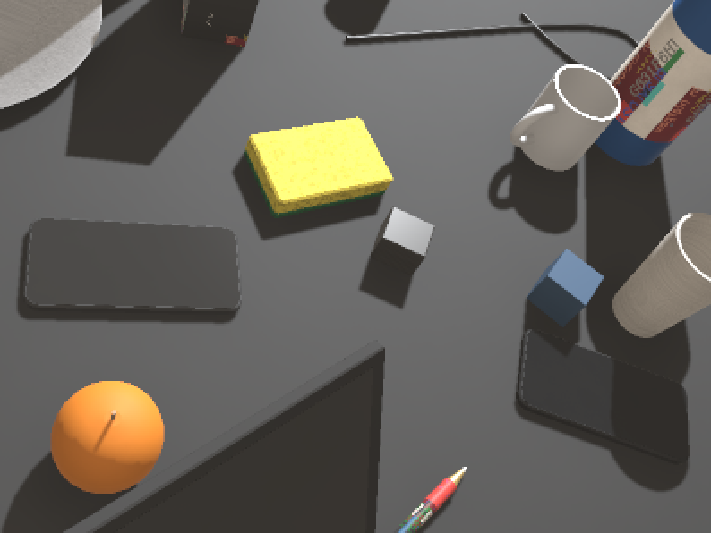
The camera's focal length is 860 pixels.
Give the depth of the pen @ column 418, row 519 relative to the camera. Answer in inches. 24 inches.
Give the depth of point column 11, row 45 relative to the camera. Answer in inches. 28 inches.
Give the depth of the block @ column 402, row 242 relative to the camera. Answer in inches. 27 inches.
